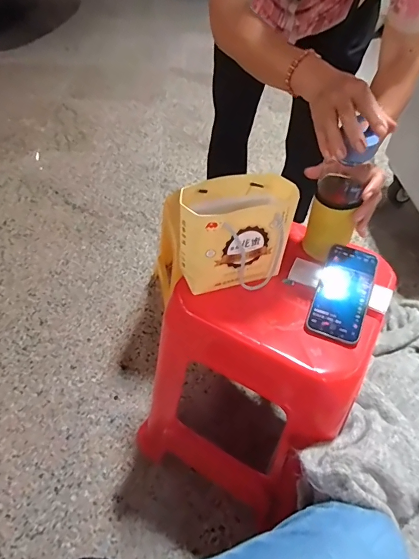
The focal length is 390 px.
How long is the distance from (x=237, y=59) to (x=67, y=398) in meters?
0.83

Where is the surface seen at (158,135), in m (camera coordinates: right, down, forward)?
(-0.245, -0.686, 1.872)

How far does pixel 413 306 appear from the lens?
3.496 ft

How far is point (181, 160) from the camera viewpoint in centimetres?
177.7

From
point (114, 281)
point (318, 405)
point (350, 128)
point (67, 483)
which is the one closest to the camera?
point (350, 128)

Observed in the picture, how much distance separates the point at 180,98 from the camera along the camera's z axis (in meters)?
2.14

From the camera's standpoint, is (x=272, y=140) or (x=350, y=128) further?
(x=272, y=140)

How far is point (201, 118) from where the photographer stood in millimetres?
2018

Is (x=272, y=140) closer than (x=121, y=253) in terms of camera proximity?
No

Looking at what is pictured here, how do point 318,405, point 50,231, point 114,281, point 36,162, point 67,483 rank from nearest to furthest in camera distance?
1. point 318,405
2. point 67,483
3. point 114,281
4. point 50,231
5. point 36,162

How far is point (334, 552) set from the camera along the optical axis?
1.496ft

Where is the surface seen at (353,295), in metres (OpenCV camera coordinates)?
(0.213, 0.024, 0.584)

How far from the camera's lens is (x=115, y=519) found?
79.7 cm

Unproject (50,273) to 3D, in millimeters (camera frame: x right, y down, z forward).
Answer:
(-504, -19, 1244)

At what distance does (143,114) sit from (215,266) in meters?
1.68

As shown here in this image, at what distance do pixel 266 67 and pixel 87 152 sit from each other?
1.30m

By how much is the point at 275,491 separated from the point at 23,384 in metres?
0.66

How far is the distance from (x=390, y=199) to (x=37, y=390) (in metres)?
1.45

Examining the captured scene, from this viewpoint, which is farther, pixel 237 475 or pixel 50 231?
pixel 50 231

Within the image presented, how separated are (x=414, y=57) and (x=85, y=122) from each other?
5.175 ft

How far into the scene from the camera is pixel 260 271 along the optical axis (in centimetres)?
61.2

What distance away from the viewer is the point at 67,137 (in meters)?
1.79

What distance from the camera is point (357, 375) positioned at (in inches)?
21.21
